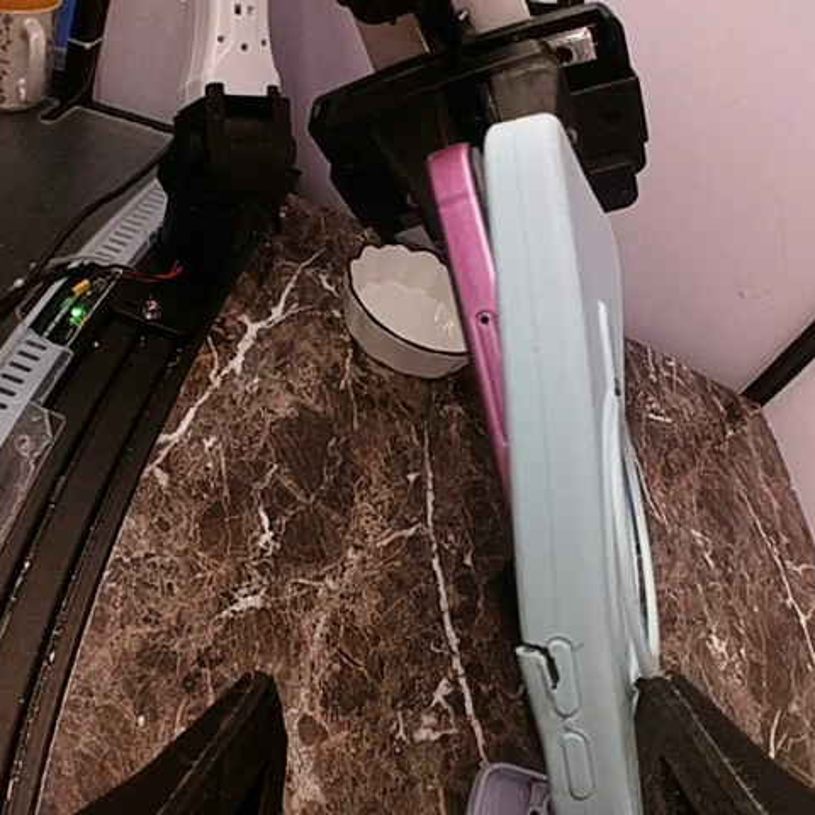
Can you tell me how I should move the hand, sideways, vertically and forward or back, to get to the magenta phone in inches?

0.1 in to the left, 3.3 in up and 1.3 in forward

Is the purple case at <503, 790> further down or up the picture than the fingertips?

down

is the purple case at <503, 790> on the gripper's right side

yes

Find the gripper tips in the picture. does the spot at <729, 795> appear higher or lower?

lower

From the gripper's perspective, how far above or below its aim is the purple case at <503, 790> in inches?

9.1 in down

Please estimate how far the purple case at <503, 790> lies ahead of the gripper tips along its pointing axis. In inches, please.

3.9 in

